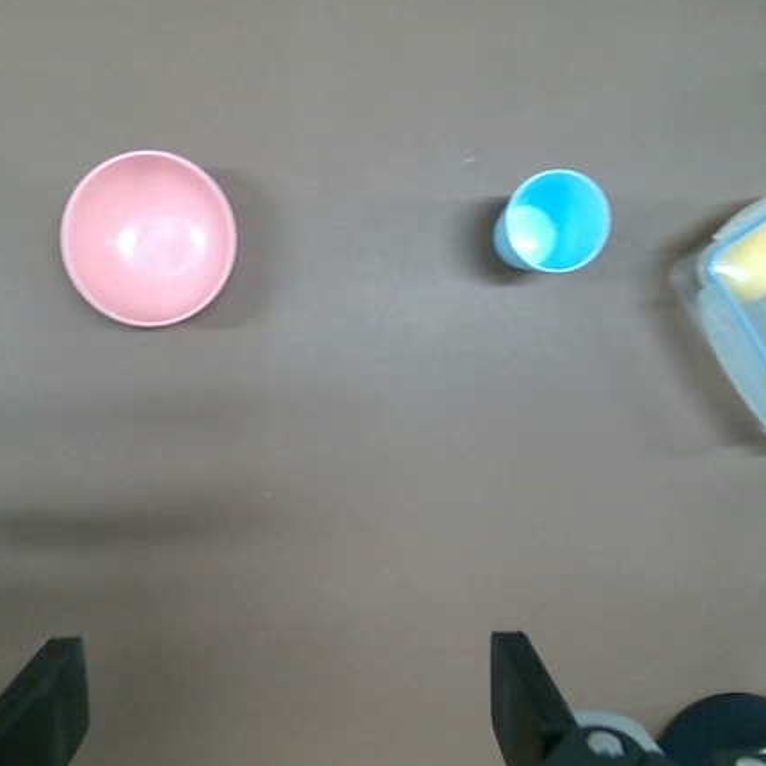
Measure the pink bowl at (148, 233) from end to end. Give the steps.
True size: about 13.6 cm
Edges: (148, 151), (148, 326)
Size in pixels = 326 - 151 = 175 px
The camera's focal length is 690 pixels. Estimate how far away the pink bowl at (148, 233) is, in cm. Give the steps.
Distance from the camera = focal length * true size / size in pixels = 690 * 13.6 / 175 = 53.6 cm
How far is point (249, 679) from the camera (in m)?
0.620
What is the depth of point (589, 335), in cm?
60.0
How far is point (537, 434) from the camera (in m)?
0.607
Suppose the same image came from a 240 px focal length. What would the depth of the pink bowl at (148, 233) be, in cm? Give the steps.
Distance from the camera = focal length * true size / size in pixels = 240 * 13.6 / 175 = 18.7 cm
